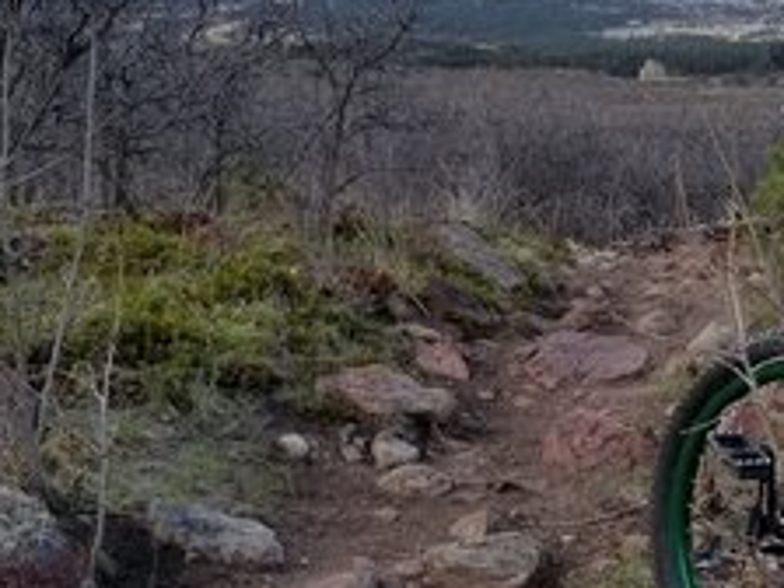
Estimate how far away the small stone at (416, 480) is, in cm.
515.2
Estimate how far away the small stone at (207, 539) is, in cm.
428.9
